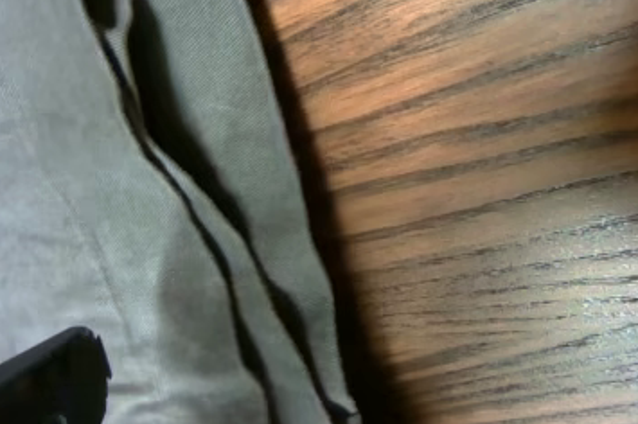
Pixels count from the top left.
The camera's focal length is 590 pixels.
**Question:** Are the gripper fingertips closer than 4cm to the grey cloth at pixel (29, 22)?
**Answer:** no

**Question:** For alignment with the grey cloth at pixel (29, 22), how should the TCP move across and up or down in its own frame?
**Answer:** left 6.5cm, then up 4.7cm

